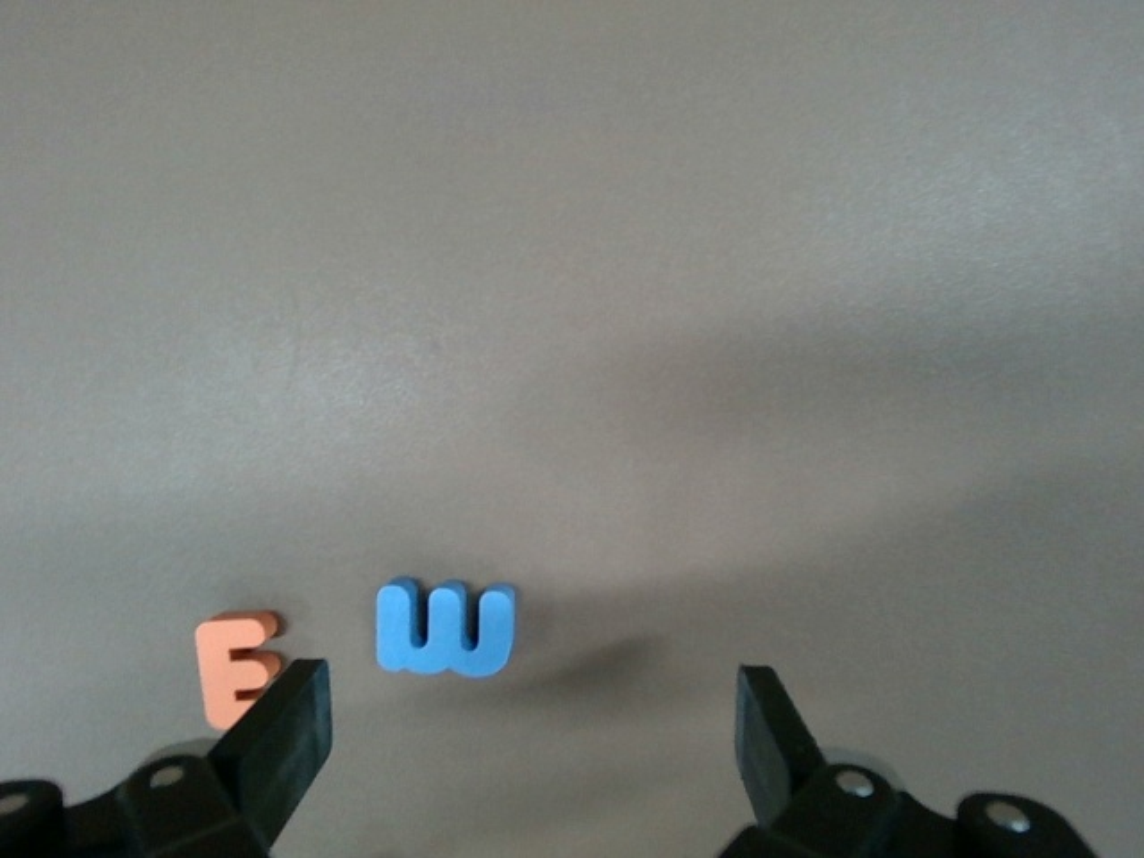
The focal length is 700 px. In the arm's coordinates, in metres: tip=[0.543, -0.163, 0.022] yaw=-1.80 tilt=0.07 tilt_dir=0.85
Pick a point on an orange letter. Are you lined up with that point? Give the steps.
Orange letter: at (238, 667)
Spot straight below the gripper: (547, 653)
Error right in the image ≈ -0.086 m
Error up in the image ≈ -0.003 m
Image right, in the arm's axes = (cos(yaw), sin(yaw)) = (cos(-1.80), sin(-1.80)) = (-0.227, -0.974)
Image up, in the arm's axes = (-sin(yaw), cos(yaw)) = (0.974, -0.227)
Move = error right · image right + error up · image up = -0.086 · (-0.227, -0.974) + (-0.003) · (0.974, -0.227) = (0.017, 0.084) m
New position = tip + move = (0.543, -0.163) + (0.017, 0.084) = (0.560, -0.079) m
Length of the move = √(0.017² + 0.084²) = 0.086 m
Lined up (within 0.02 m)? 0.086 ≥ 0.02, so no
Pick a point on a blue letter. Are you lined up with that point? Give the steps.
Blue letter: at (444, 626)
Spot straight below the gripper: (547, 653)
Error right in the image ≈ -0.027 m
Error up in the image ≈ 0.010 m
Image right, in the arm's axes = (cos(yaw), sin(yaw)) = (cos(-1.80), sin(-1.80)) = (-0.227, -0.974)
Image up, in the arm's axes = (-sin(yaw), cos(yaw)) = (0.974, -0.227)
Move = error right · image right + error up · image up = -0.027 · (-0.227, -0.974) + 0.010 · (0.974, -0.227) = (0.016, 0.024) m
New position = tip + move = (0.543, -0.163) + (0.016, 0.024) = (0.559, -0.139) m
Length of the move = √(0.016² + 0.024²) = 0.029 m
Lined up (within 0.02 m)? 0.029 ≥ 0.02, so no
